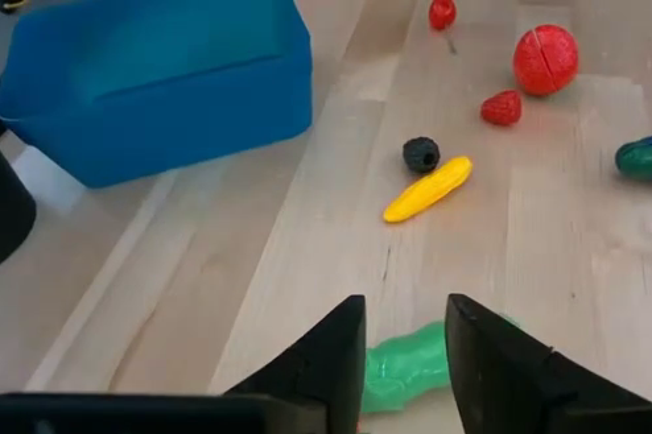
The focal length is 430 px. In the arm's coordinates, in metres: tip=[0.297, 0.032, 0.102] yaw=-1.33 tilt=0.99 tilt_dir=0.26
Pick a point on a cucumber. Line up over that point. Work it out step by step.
Cucumber: pixel (409, 370)
Spot straight below the gripper: (391, 417)
Error right in the picture ≈ 0.008 m
Error up in the picture ≈ 0.017 m
Picture right, in the arm's axes = (cos(yaw), sin(yaw)) = (cos(-1.33), sin(-1.33)) = (0.238, -0.971)
Picture up, in the arm's axes = (-sin(yaw), cos(yaw)) = (0.971, 0.238)
Move = error right × picture right + error up × picture up = 0.008 × (0.238, -0.971) + 0.017 × (0.971, 0.238) = (0.018, -0.004) m
Target = tip + move = (0.297, 0.032) + (0.018, -0.004) = (0.315, 0.028) m
Distance to move = √(0.018² + (-0.004)²) = 0.018 m
Already lined up (within 0.02 m)? 0.018 < 0.02, so yes
